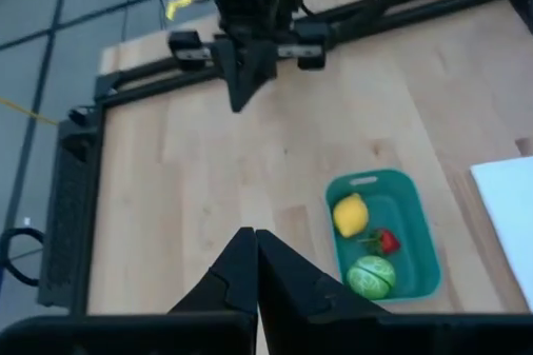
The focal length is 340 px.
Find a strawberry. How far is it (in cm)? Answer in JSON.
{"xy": [382, 242], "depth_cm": 41.6}
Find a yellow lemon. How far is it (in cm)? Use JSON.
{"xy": [349, 215], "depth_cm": 42.5}
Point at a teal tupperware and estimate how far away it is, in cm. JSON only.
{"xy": [385, 188], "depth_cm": 45.0}
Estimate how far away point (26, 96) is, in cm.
211.6
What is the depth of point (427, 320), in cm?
3.5
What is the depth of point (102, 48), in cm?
210.2
